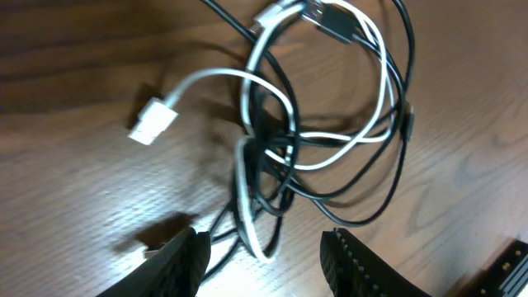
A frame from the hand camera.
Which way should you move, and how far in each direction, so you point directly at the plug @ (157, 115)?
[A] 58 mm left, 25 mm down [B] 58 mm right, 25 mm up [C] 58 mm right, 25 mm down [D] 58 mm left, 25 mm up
D

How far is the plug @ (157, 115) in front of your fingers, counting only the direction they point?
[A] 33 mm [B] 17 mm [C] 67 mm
C

